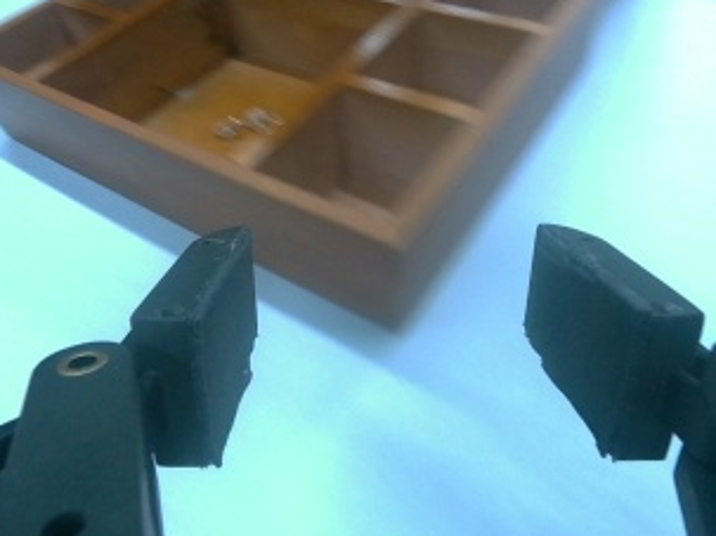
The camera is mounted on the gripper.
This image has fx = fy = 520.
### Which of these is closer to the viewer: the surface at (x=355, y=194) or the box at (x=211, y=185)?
The box at (x=211, y=185).

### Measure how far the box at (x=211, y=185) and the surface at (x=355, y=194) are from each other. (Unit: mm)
70 mm.

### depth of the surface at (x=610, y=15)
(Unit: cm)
30 cm.

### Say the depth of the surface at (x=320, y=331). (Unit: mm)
190 mm.

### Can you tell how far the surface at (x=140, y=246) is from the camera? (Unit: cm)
23 cm.

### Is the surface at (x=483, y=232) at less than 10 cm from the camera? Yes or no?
No.

